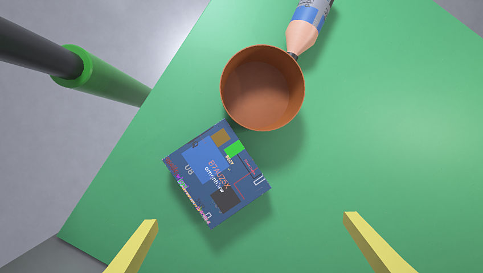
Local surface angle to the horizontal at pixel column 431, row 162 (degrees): 0
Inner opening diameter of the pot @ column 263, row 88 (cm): 16
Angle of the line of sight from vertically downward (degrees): 5
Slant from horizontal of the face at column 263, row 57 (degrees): 84
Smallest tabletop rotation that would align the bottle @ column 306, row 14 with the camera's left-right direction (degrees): 65
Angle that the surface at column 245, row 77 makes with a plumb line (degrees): 90
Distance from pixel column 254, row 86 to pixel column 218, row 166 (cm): 20
